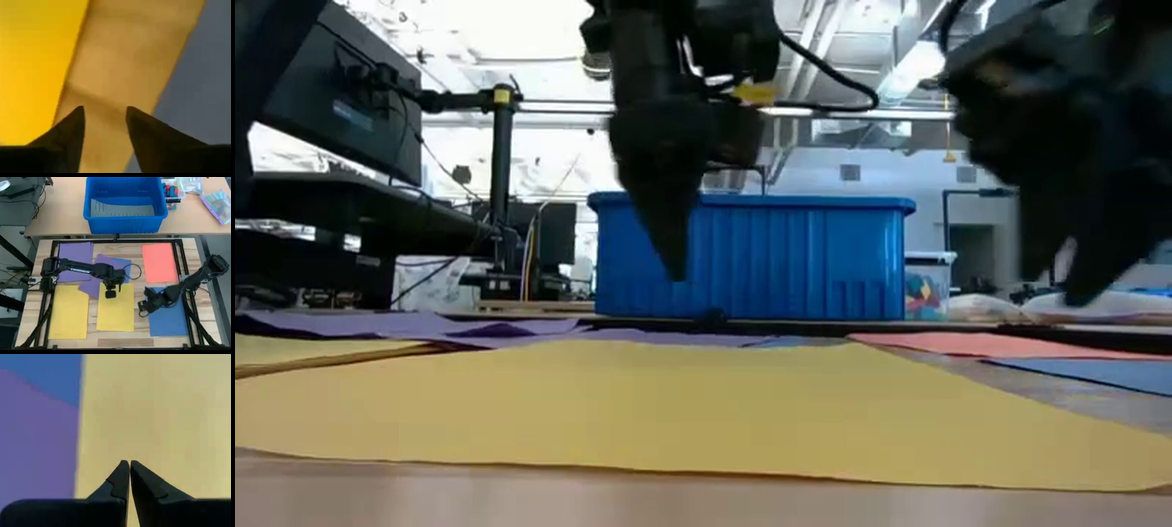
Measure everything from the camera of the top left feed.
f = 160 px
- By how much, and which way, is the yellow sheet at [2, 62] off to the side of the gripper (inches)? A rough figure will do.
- 5 inches left.
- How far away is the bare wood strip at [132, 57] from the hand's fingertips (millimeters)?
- ~60 millimeters.
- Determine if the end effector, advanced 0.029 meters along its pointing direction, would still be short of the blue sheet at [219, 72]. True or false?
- False.
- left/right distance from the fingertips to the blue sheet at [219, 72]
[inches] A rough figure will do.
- 3 inches right.
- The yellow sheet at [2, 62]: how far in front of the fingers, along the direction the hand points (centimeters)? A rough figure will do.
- ~11 centimeters.
